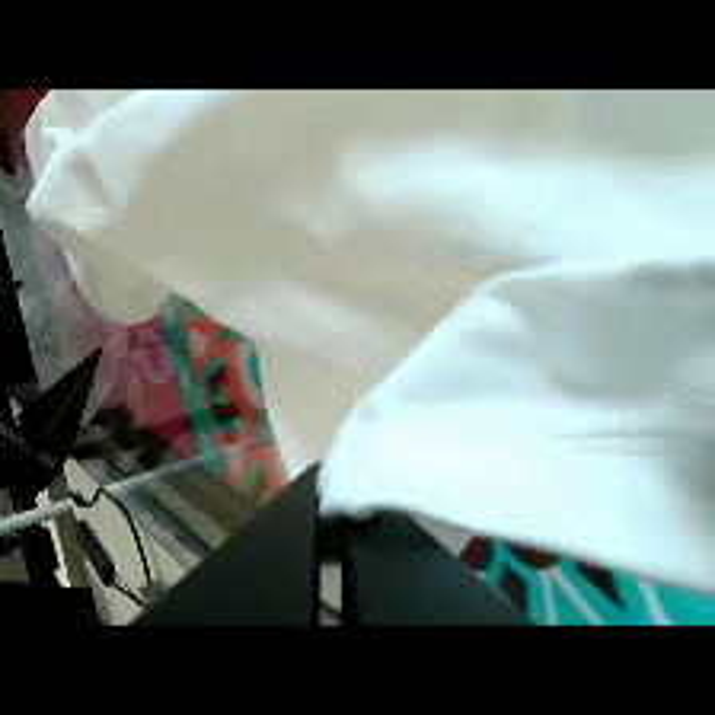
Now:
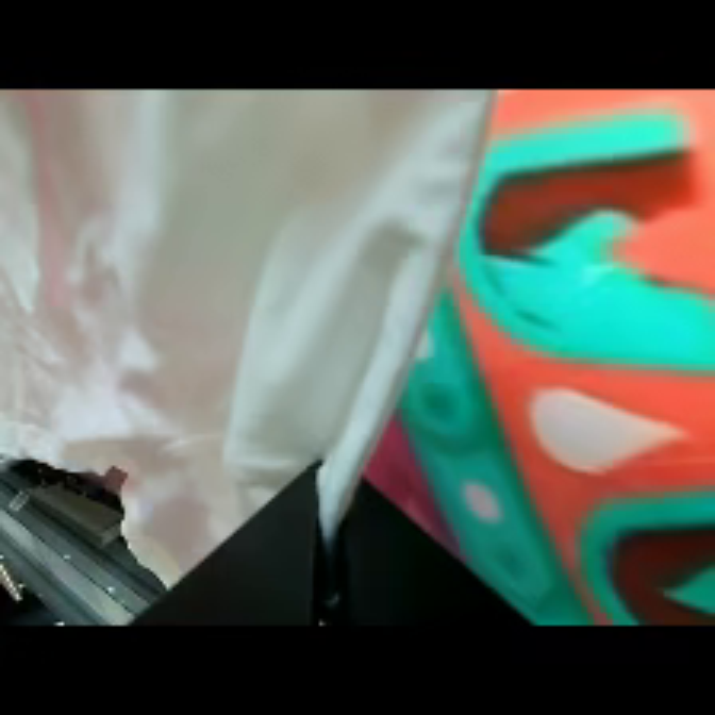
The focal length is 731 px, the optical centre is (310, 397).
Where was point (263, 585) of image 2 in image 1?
on the gripper
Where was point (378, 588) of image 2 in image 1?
on the gripper
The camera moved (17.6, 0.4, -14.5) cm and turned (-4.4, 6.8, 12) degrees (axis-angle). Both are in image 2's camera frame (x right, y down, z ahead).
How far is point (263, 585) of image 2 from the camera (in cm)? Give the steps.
Same point in image 1: it moves with the camera, so can't triangulate
Depth ≈ 10.8 cm
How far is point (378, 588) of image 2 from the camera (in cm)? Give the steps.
Same point in image 1: it moves with the camera, so can't triangulate
Depth ≈ 10.9 cm
